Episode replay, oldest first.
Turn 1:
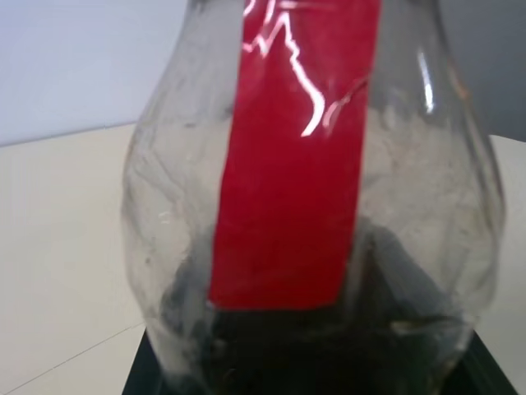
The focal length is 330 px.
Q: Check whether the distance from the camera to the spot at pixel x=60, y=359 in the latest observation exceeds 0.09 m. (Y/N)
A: Y.
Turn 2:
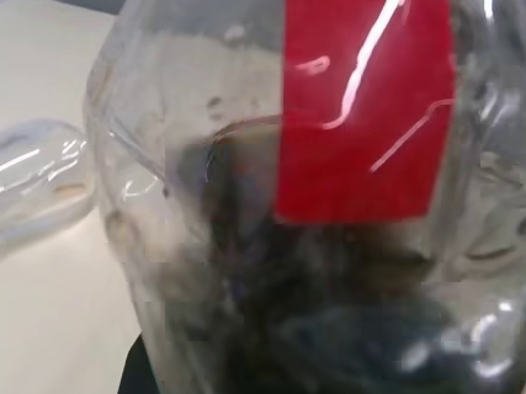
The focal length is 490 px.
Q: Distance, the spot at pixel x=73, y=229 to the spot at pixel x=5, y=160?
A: 0.080 m.
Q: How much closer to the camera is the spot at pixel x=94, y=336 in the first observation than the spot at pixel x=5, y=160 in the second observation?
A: 0.135 m.
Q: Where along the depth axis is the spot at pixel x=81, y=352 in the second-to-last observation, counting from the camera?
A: 0.196 m.
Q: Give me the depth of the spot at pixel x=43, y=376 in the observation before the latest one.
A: 0.183 m.
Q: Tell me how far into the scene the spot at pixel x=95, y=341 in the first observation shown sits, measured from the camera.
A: 0.202 m.
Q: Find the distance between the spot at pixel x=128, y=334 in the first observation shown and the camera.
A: 0.208 m.
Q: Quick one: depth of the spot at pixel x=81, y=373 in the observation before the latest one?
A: 0.185 m.
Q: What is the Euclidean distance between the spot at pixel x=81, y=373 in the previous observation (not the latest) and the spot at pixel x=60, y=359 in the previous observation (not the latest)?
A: 0.017 m.
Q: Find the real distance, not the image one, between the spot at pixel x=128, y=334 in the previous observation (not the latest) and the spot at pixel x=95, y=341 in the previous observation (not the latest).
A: 0.020 m.
